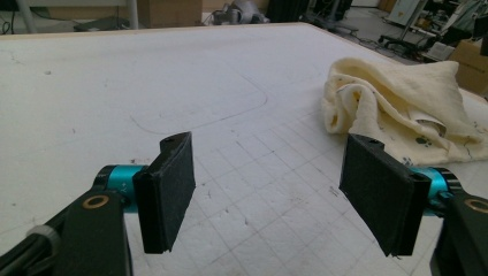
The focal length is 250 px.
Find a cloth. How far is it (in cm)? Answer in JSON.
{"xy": [391, 102], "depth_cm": 25.9}
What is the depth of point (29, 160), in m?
0.162
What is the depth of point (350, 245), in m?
0.155
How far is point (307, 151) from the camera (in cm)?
21.9
